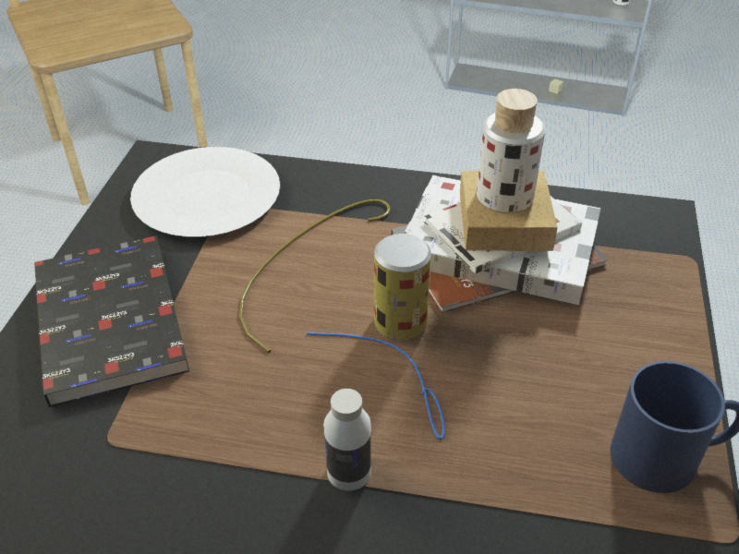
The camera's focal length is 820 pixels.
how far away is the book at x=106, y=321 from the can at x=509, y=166 ~20.6 inches
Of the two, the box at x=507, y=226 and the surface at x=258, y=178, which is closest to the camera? the box at x=507, y=226
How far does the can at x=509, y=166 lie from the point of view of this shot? ~38.9 inches
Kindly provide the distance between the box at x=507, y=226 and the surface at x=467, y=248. ~2.3 inches
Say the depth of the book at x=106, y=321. ~39.5 inches
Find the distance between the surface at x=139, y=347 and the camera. ~38.3 inches
